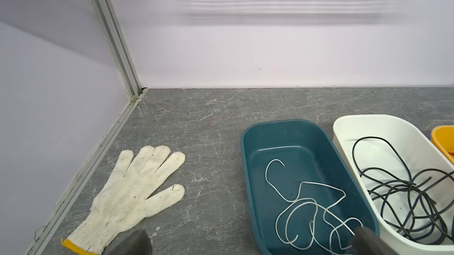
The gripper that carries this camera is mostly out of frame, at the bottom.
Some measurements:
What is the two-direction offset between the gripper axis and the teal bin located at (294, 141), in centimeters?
Right 10.7 cm and down 13.7 cm
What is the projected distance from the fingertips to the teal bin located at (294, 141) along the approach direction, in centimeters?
31.4 cm
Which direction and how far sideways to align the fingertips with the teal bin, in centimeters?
Right 10.7 cm
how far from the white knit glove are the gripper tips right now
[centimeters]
33.7 cm
